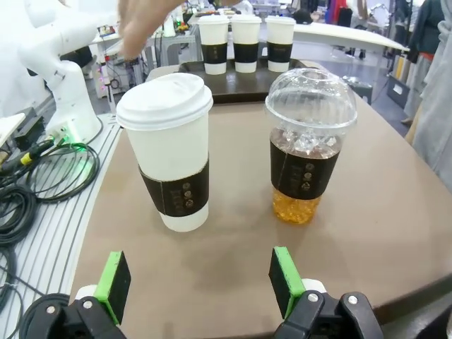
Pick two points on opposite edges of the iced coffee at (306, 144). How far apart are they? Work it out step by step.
Physical size ≈ 7.4 cm
Endpoints: (269, 148), (342, 142)
Size in pixels = √((342 - 269)² + (148 - 142)²) = 73 px
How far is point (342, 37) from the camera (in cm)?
160.8
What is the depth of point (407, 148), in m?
0.431
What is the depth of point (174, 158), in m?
0.223
